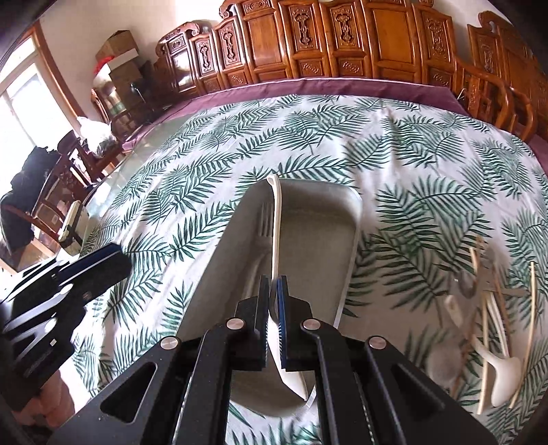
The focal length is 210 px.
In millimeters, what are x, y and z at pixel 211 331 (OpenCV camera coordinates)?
(-24, 39, 73)

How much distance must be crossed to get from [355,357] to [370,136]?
357mm

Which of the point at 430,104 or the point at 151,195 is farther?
the point at 430,104

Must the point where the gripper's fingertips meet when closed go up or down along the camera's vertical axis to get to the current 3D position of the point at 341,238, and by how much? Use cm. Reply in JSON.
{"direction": "up", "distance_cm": 2.9}

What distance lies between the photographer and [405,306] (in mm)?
164

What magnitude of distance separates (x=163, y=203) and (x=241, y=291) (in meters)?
0.25

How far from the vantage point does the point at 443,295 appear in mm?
154

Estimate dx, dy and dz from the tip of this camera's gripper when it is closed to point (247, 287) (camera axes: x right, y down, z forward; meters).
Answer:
(-0.028, 0.023, 0.087)

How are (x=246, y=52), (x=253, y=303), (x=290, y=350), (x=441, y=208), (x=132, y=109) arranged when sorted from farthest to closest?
(x=132, y=109) → (x=246, y=52) → (x=441, y=208) → (x=253, y=303) → (x=290, y=350)

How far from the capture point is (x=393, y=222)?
0.22 metres

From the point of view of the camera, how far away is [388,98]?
1.968 feet

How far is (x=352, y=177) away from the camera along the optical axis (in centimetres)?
26.9

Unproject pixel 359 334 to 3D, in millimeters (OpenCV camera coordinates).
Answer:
(78, 94, 164)

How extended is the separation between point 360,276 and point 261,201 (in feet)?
0.45

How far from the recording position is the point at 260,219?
247 mm

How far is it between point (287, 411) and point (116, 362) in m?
0.25

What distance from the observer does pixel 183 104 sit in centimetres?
123.1

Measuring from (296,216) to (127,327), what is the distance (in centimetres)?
28.2

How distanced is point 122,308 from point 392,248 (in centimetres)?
37.6

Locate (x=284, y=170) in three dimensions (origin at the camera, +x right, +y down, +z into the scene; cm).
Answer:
(1.8, -9.2, 31.3)

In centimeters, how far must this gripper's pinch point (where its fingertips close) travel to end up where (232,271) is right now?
9.3

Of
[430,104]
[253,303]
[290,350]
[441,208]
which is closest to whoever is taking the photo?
[290,350]

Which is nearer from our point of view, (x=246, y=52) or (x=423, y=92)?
(x=423, y=92)

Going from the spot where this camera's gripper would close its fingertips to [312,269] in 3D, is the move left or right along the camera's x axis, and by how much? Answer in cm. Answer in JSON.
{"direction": "right", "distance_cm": 3.9}

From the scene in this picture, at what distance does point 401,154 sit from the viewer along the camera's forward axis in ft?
0.89

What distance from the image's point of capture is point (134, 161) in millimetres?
564

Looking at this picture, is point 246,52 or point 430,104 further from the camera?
point 246,52
